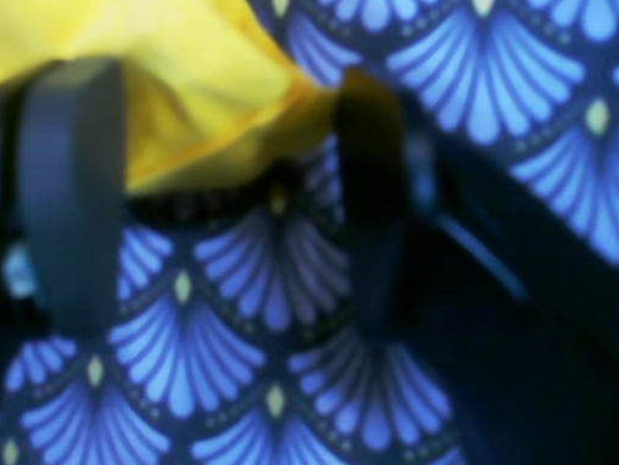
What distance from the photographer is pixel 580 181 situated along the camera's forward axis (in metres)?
0.123

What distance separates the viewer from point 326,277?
0.133 meters

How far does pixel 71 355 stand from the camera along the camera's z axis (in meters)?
0.143

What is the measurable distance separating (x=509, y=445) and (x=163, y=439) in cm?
8.2

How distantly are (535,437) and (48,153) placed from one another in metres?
0.063

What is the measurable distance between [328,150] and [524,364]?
0.061 meters

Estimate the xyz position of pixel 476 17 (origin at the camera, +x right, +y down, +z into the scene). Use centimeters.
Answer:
(3.0, -4.0, 12.3)

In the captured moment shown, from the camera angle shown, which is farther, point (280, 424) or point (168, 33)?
point (280, 424)

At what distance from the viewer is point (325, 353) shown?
0.135 meters

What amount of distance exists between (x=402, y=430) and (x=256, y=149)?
0.060 metres

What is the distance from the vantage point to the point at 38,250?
0.080 meters

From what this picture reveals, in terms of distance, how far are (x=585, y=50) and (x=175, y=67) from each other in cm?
7.3

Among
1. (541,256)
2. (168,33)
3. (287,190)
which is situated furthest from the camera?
(287,190)

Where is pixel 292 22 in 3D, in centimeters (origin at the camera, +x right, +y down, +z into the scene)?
(-0.3, -4.1, 12.7)

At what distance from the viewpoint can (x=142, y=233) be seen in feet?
0.451

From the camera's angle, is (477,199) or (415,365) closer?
(477,199)

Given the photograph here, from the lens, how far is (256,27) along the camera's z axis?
11.8 cm

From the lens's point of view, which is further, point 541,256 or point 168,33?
point 168,33

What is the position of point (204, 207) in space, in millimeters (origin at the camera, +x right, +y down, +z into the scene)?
(-22, -5, 135)

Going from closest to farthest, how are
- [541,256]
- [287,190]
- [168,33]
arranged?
[541,256]
[168,33]
[287,190]

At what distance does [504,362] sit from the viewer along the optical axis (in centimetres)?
7.8

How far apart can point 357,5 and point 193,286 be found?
0.214ft

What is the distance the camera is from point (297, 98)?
116 mm
